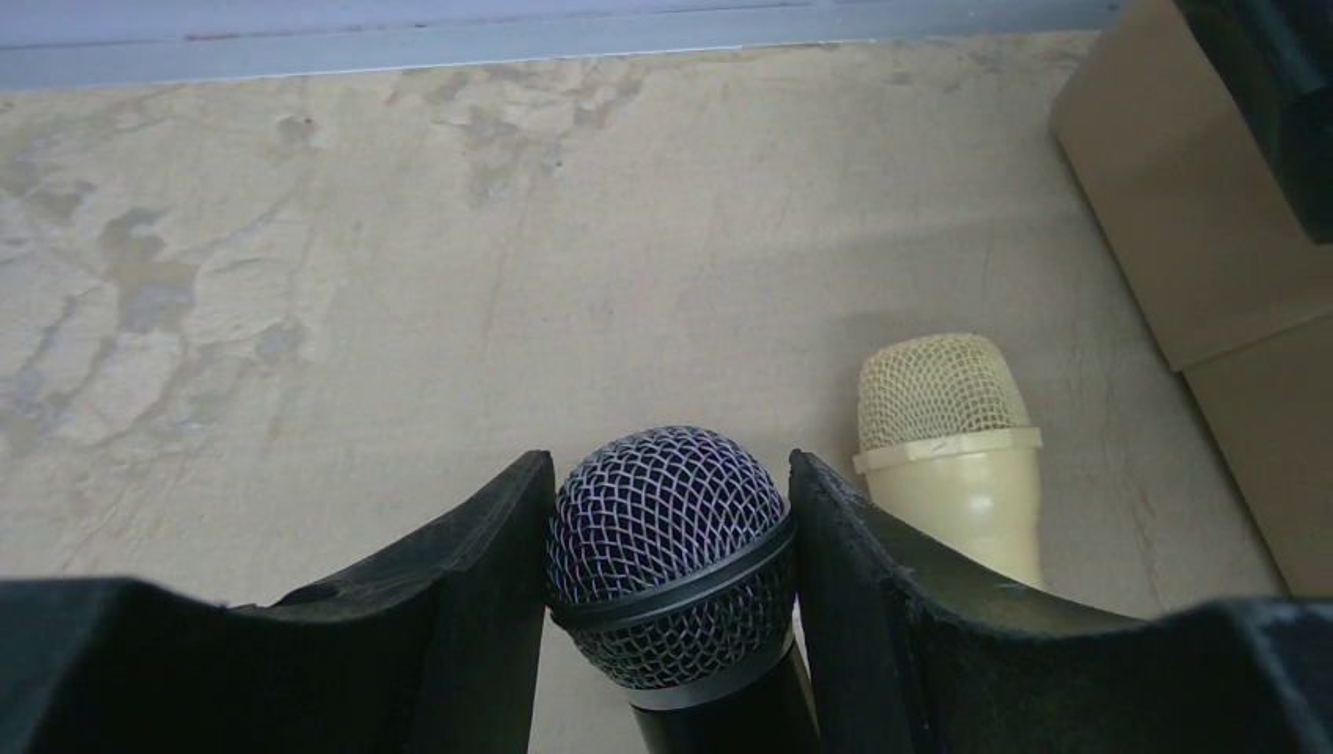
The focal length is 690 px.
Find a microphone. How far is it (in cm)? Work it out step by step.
Pixel: (673, 525)
Opposite edges: (552, 610), (794, 583)
Size in pixels = √((794 - 552)² + (610 - 583)²) = 244 px
Actual size ≈ 4.2 cm
Distance from the camera = focal length × actual size / size in pixels = 690 × 4.2 / 244 = 11.9 cm
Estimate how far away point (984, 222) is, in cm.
24.0
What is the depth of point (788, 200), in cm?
24.0
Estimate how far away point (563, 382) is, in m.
0.221
